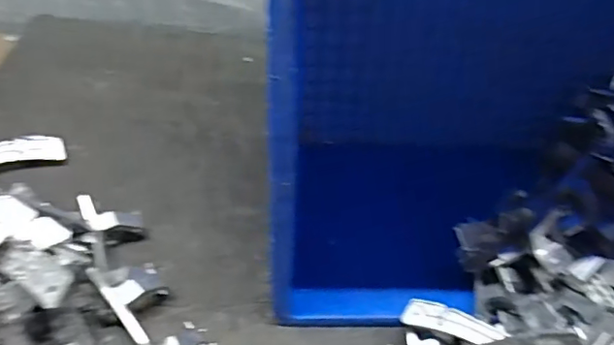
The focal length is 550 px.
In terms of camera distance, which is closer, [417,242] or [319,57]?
[319,57]

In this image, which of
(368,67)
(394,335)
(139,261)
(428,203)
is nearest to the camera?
(394,335)

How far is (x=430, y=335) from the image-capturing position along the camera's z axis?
54.8 cm

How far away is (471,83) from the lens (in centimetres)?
74.5

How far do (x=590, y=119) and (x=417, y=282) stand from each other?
0.324 meters

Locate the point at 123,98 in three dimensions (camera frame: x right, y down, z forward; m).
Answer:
(-0.265, -0.107, 0.835)

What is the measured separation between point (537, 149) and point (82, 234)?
0.587 m

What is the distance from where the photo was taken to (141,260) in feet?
2.126

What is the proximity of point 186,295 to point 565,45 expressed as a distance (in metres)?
0.565

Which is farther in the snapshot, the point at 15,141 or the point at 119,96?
the point at 119,96

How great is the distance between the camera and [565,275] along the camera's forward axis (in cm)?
56.6

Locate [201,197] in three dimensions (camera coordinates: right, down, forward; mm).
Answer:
(-135, 33, 727)

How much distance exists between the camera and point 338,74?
72.7cm

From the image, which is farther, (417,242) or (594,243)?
(417,242)

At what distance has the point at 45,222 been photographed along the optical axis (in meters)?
0.527

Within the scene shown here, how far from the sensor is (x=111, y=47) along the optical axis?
94.2 cm

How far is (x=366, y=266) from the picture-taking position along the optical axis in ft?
2.710

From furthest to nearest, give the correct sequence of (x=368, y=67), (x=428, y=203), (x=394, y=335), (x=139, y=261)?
(x=428, y=203)
(x=368, y=67)
(x=139, y=261)
(x=394, y=335)

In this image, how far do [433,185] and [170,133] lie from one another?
0.386 metres

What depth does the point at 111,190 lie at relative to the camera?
0.717 meters

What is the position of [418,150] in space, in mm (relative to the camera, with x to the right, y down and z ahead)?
(164, -32, 802)

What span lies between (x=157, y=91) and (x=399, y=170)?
38.4cm

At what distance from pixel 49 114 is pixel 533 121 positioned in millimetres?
671
